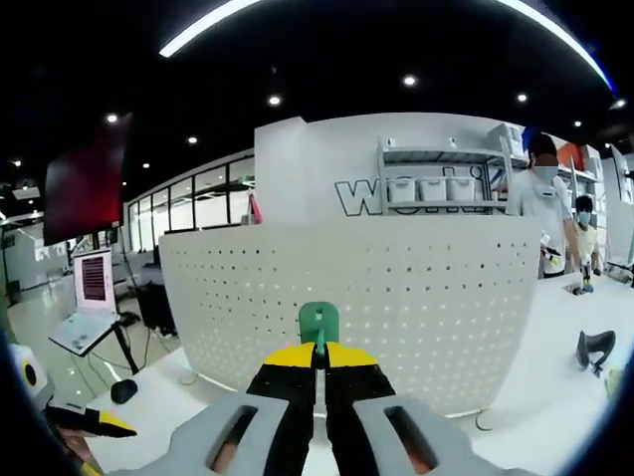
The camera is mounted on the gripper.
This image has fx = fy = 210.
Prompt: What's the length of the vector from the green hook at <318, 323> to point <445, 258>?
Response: 18.6 cm

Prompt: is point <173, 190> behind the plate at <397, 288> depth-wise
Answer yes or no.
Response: yes

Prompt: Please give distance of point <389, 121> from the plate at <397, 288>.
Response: 283.6 cm

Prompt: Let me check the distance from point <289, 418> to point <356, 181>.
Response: 271.1 cm

